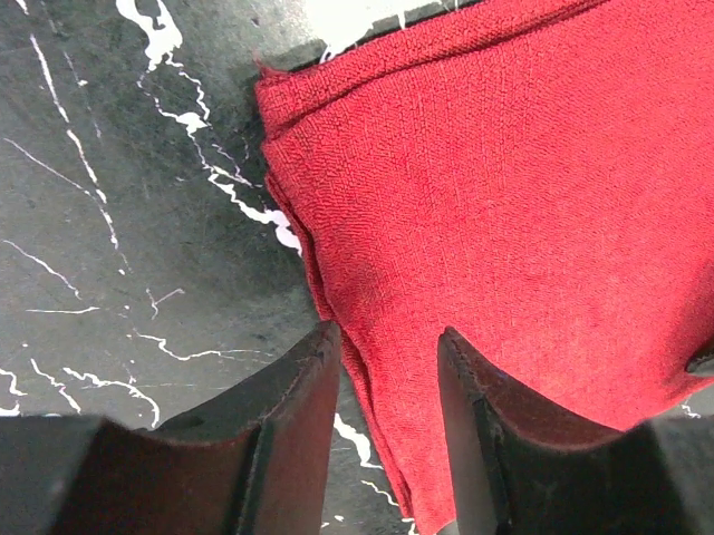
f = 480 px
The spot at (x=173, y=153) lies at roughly 13 cm from the camera.
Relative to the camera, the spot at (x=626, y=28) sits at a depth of 14 cm.
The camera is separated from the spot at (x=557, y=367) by 23 cm.
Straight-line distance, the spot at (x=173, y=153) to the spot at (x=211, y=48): 3 cm.
